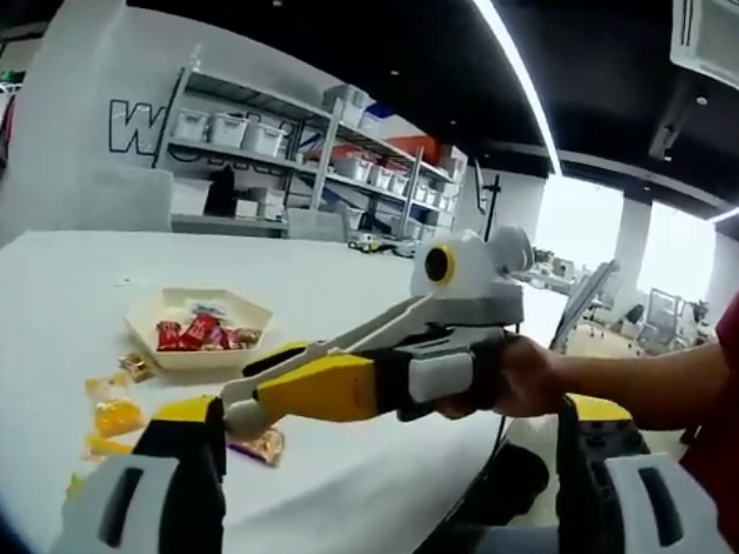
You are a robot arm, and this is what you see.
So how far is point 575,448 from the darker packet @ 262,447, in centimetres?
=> 21.9
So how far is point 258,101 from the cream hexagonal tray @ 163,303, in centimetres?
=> 262.8
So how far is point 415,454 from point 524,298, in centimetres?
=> 110.5
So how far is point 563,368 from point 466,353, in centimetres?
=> 11.6
